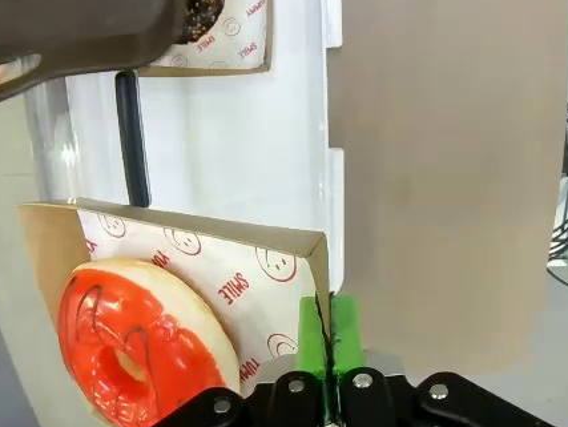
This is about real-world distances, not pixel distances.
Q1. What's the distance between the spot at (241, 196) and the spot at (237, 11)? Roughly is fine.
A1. 190 mm

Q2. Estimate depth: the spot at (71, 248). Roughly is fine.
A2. 192 mm

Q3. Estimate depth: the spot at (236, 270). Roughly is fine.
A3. 159 mm

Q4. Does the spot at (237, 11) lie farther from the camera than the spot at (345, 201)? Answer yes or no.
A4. No

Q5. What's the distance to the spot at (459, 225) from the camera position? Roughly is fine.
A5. 507 mm

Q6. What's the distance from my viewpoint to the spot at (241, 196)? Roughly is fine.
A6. 506 mm

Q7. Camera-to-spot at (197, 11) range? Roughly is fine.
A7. 417 mm

